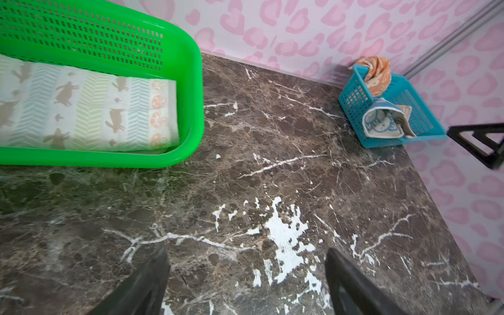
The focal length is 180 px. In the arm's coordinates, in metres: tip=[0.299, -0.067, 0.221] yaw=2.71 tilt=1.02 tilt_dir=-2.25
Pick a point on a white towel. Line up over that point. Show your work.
White towel: at (67, 107)
Where the gripper would land: (190, 262)
Offset right in the picture ≈ -0.202 m
Offset up in the picture ≈ 0.181 m
Picture right, in the arm's axes = (cos(yaw), sin(yaw)) = (cos(2.71), sin(2.71)) = (-0.908, 0.418)
Picture up, in the arm's axes = (-sin(yaw), cos(yaw)) = (-0.418, -0.908)
Move = offset right × picture right + offset up × picture up = -0.202 × (-0.908, 0.418) + 0.181 × (-0.418, -0.908) = (0.108, -0.249) m
Goal = tip + move = (0.299, -0.067) + (0.108, -0.249) = (0.407, -0.316) m
Length of the move = √(0.108² + (-0.249)²) = 0.271 m
Lined up before moving (within 0.02 m)? 0.271 ≥ 0.02, so no
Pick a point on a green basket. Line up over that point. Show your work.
Green basket: at (95, 35)
Where the gripper would land: (190, 262)
Offset right in the picture ≈ -0.212 m
Offset up in the picture ≈ 0.319 m
Picture right, in the arm's axes = (cos(yaw), sin(yaw)) = (cos(2.71), sin(2.71)) = (-0.908, 0.418)
Picture up, in the arm's axes = (-sin(yaw), cos(yaw)) = (-0.418, -0.908)
Move = offset right × picture right + offset up × picture up = -0.212 × (-0.908, 0.418) + 0.319 × (-0.418, -0.908) = (0.059, -0.378) m
Goal = tip + move = (0.299, -0.067) + (0.059, -0.378) = (0.358, -0.445) m
Length of the move = √(0.059² + (-0.378)²) = 0.383 m
Lined up before moving (within 0.02 m)? 0.383 ≥ 0.02, so no
